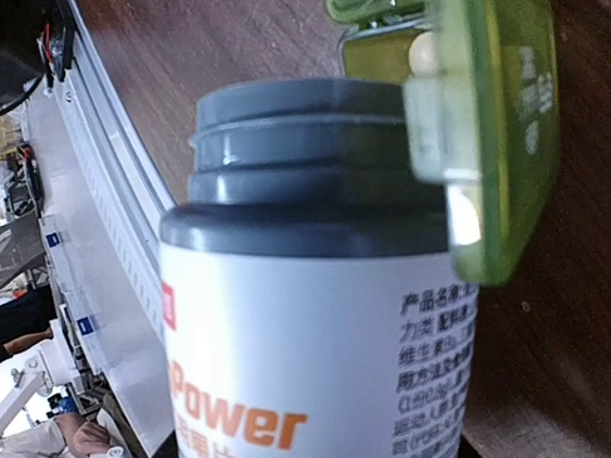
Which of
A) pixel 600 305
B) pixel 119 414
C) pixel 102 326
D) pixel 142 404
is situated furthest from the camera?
pixel 119 414

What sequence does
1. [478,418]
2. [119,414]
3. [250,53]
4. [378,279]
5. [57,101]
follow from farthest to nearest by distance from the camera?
[119,414] → [57,101] → [250,53] → [478,418] → [378,279]

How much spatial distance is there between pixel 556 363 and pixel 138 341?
0.358 meters

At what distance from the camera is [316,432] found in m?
0.052

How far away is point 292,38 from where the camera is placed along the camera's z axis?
12.3cm

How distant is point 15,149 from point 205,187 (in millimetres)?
979

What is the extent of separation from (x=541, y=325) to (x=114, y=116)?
0.272 metres

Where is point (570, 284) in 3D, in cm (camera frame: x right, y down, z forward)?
(5.8, 1.2, 8.0)

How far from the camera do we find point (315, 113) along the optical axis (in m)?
0.055

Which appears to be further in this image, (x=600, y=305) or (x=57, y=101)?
(x=57, y=101)

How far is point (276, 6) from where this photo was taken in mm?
124

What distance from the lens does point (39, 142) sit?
0.587 metres

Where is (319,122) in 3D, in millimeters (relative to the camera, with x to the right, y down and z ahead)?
(2, -14, 55)

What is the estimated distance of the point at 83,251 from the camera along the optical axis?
0.464 meters

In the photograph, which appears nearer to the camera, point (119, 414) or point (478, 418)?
point (478, 418)

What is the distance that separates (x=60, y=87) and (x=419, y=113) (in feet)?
1.439

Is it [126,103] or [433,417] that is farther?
[126,103]

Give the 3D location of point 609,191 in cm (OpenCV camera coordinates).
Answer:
(6.0, -0.7, 6.9)

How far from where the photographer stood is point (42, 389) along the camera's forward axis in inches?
31.75

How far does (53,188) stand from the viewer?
1.801ft

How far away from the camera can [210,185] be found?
2.37 inches

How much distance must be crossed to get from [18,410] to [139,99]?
2.948 feet
